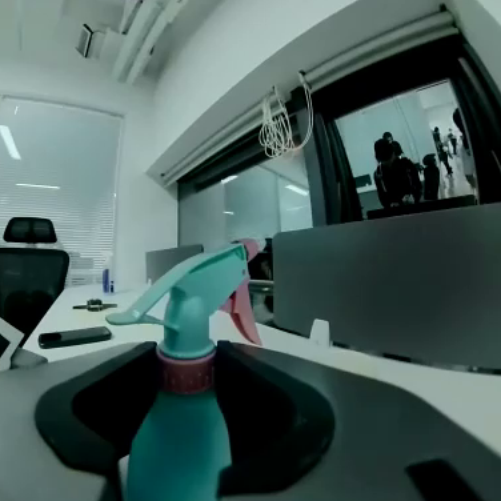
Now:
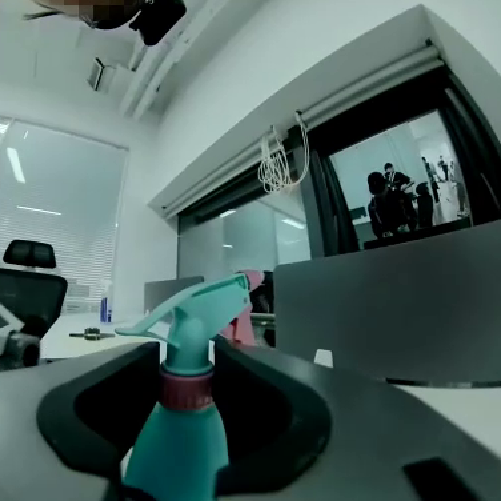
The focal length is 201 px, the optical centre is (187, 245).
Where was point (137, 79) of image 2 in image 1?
[129, 42]
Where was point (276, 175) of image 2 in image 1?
[278, 139]
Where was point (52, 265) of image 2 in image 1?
[53, 240]
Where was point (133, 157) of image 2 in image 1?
[129, 125]
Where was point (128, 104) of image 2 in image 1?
[121, 69]
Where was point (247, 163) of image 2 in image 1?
[247, 126]
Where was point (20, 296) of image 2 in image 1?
[24, 273]
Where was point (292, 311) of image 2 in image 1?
[291, 280]
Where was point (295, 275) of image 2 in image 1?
[295, 243]
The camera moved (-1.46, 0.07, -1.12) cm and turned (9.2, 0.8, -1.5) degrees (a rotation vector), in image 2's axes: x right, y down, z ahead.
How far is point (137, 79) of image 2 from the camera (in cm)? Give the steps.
Match in image 1: (129, 42)
Lens distortion: too large to triangulate
Estimated depth: about 149.4 cm
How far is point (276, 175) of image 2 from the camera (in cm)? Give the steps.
Match in image 1: (278, 139)
Lens distortion: too large to triangulate
Estimated depth: about 87.6 cm
